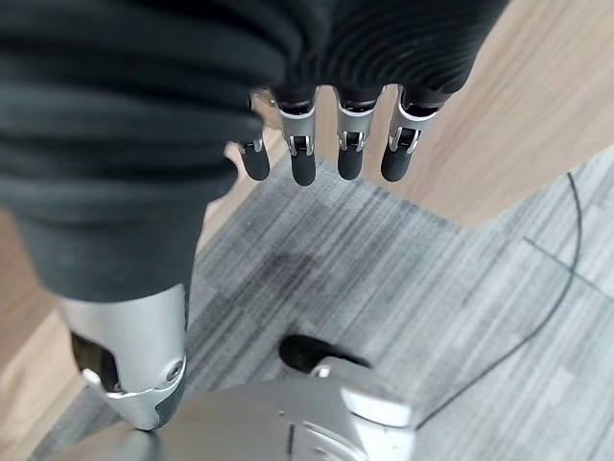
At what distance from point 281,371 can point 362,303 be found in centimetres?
21.4

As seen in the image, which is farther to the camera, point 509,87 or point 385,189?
point 385,189

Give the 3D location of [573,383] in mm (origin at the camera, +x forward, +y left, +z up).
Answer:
(584, -544, -272)

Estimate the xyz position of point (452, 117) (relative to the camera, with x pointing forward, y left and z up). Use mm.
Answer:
(370, -193, 154)

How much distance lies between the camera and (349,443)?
203 mm

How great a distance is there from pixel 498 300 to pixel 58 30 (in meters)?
0.743

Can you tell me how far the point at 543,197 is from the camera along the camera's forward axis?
651mm

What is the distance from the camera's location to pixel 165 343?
0.075 meters

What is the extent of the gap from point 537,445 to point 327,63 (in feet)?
2.602

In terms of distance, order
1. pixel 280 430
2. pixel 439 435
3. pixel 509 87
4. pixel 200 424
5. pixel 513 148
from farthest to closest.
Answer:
pixel 439 435
pixel 513 148
pixel 509 87
pixel 280 430
pixel 200 424

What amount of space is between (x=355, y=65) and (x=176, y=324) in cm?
7.9

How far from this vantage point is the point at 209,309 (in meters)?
0.638

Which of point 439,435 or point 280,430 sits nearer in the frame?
point 280,430

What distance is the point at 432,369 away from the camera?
0.597 m

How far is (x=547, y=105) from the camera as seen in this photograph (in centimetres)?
29.8

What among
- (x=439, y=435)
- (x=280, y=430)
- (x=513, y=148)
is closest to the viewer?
(x=280, y=430)

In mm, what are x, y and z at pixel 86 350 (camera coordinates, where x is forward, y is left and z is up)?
(68, 46, -24)

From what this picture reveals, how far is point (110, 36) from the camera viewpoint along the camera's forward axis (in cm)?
3.9

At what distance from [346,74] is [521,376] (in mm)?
732

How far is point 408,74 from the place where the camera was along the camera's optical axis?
0.272 feet

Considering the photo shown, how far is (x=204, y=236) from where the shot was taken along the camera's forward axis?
0.633m

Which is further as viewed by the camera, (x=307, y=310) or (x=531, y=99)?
(x=307, y=310)

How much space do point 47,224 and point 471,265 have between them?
0.712m
